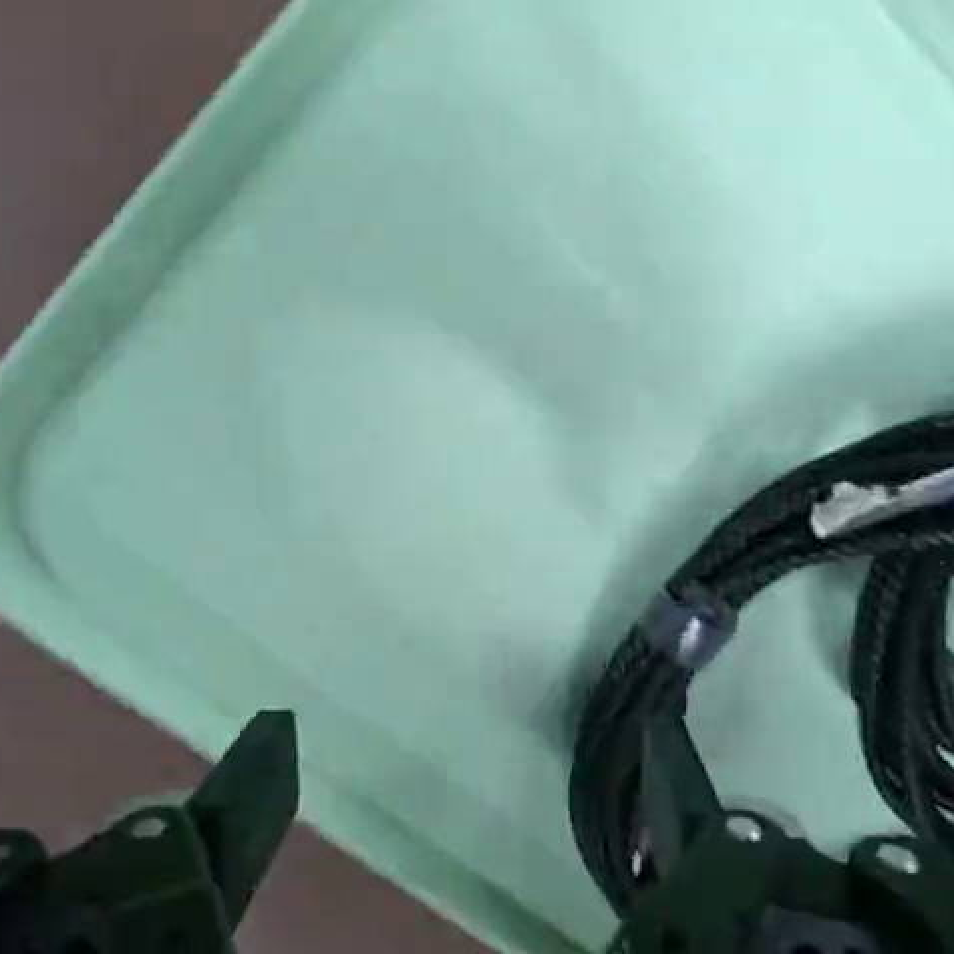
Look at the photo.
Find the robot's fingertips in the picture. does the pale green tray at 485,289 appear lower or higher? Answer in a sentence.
In the picture, the pale green tray at 485,289 appears higher than the robot's fingertips.
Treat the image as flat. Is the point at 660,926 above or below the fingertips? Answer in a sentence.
In the image, the point at 660,926 is below the fingertips.
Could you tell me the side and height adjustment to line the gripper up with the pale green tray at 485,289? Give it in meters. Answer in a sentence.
To center the pale green tray at 485,289 on the tool axis, the gripper moves 0.000 m right and 0.095 m up.
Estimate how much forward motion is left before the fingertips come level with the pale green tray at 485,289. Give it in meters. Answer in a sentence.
The gripper's remaining advance to be level with the pale green tray at 485,289 is 0.048 m.
